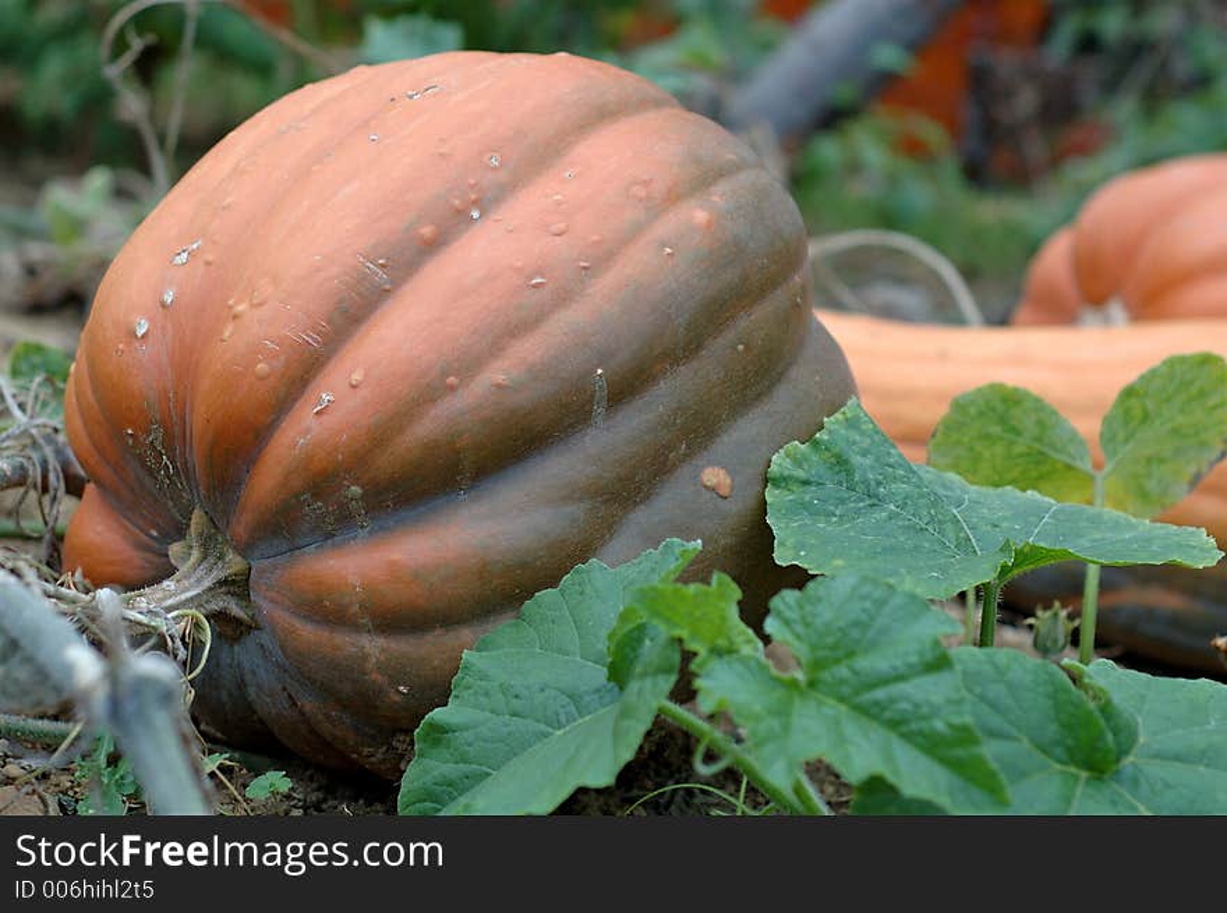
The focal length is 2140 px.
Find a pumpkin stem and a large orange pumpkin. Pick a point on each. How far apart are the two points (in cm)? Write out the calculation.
Pumpkin stem: pixel (201, 576), depth ≈ 81.0 cm
Large orange pumpkin: pixel (438, 377), depth ≈ 78.1 cm
Gap across the image ≈ 11.8 cm
Depth gap = 81.0 − 78.1 = 2.9 cm
Distance = √(gap across the image² + depth gap²) = √(11.8² + 2.9²) = 12.2 cm
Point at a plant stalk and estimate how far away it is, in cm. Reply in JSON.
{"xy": [1091, 591], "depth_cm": 90.4}
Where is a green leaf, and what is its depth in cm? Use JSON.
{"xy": [939, 517], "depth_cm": 81.0}
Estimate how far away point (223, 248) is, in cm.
82.2
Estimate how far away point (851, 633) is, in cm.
67.6
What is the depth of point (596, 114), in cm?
86.0
